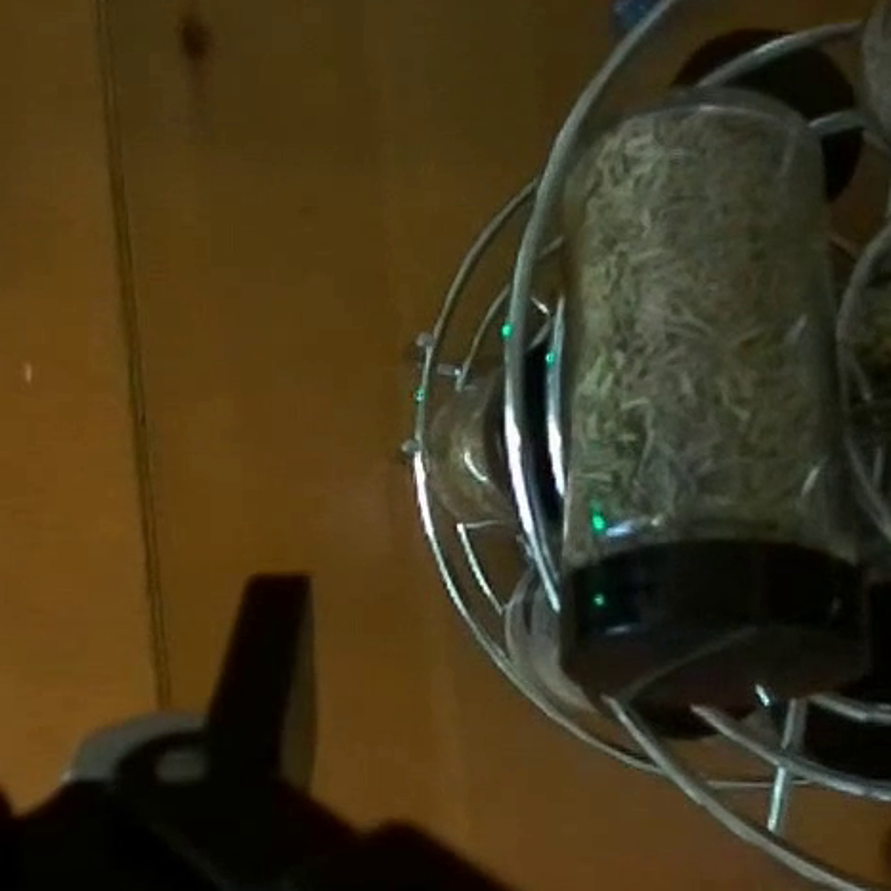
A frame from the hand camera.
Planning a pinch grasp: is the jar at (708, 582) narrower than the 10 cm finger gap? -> yep
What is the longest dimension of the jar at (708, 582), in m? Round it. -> around 0.10 m
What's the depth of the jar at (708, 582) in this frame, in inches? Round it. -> Depth: 8 in.
